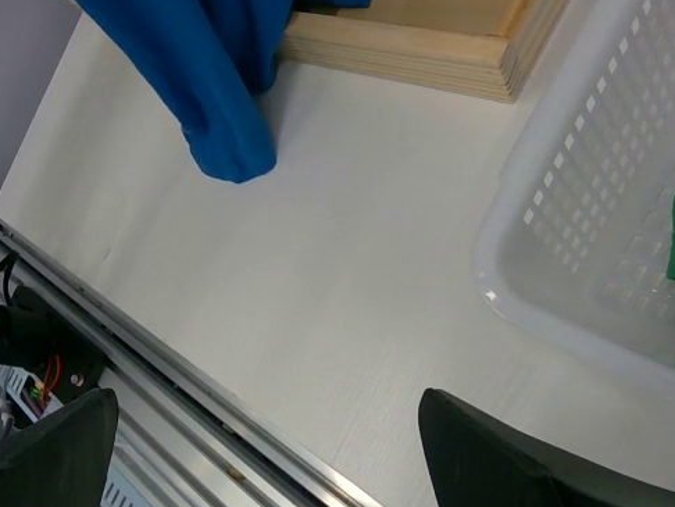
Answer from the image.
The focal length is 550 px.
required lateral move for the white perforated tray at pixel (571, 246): right
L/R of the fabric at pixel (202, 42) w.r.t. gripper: left
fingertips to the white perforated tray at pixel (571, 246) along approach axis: 15.4 cm
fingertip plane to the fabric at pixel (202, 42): 33.0 cm
